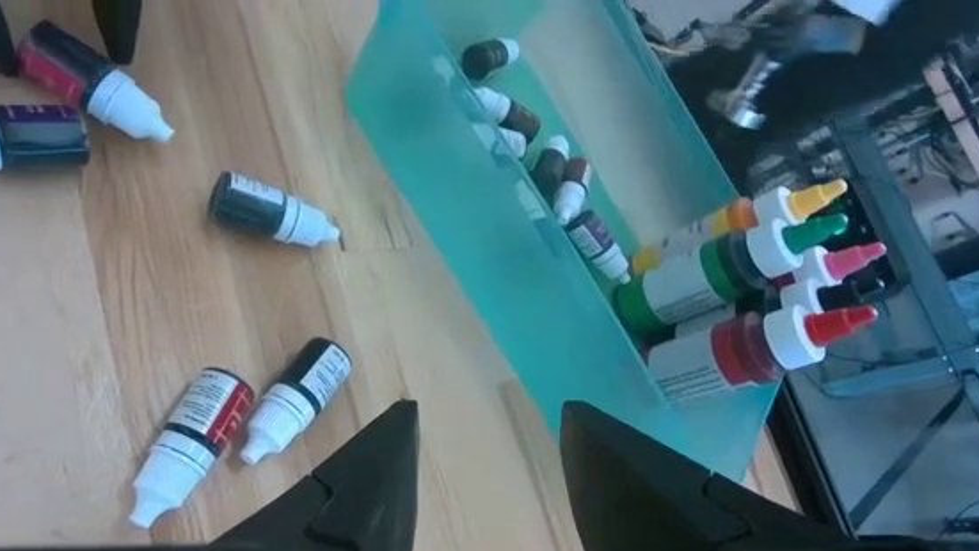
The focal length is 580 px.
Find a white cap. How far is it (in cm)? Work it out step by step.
Pixel: (119, 105)
Opposite edges: (121, 129), (146, 94)
Size in the image = sqrt((146 - 121)**2 + (129 - 94)**2) = 43 px
Real size ~ 1.5 cm
Depth = focal length * real size / size in the image = 580 * 1.5 / 43 = 20.2 cm
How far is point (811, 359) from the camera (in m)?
0.258
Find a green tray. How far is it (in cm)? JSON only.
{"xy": [585, 79], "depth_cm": 37.8}
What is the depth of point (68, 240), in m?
0.181
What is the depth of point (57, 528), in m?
0.155
